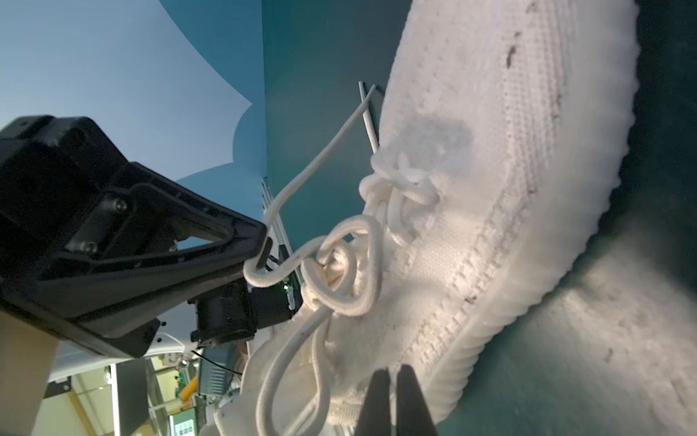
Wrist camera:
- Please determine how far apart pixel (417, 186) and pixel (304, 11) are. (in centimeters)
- 30.9 cm
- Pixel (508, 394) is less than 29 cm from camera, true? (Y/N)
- Y
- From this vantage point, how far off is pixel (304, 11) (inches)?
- 13.6 in
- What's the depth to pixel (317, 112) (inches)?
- 13.5 in
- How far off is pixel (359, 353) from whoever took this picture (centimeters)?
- 15.2 cm
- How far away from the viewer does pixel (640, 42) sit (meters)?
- 0.076 m
